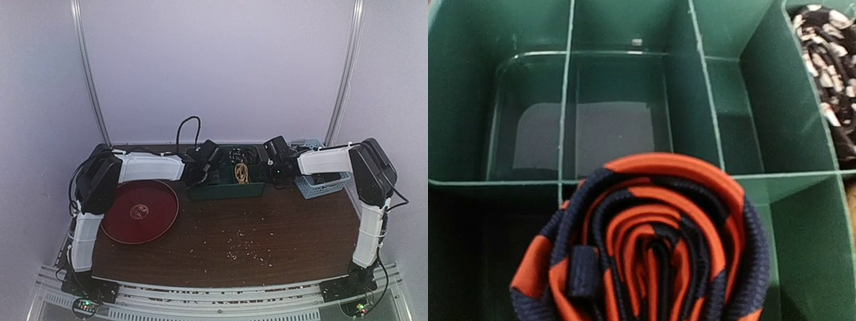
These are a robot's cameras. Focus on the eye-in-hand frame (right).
> Need depth of point (661, 233) from the camera.
Maybe 75 mm.
> how far is point (635, 279) from point (661, 233) in real life
I get 13 mm.
> distance from camera to point (751, 110)?
I'd say 202 mm.
> What distance separates point (630, 309) from the camera?
Approximately 68 mm.
> I'm checking: point (829, 126) further than 79 mm from the camera? Write 1 for yes and 0 for no.
1
> Distance of point (439, 208) from the lens?
Depth: 115 mm.
